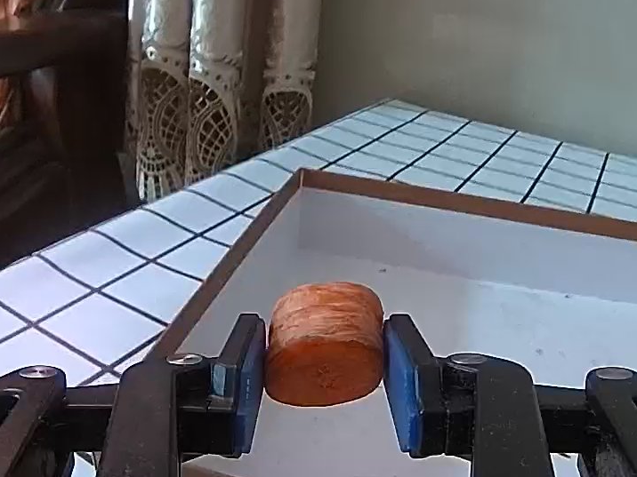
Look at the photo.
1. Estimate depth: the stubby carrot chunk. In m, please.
0.126 m.
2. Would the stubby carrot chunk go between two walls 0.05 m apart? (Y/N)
Y
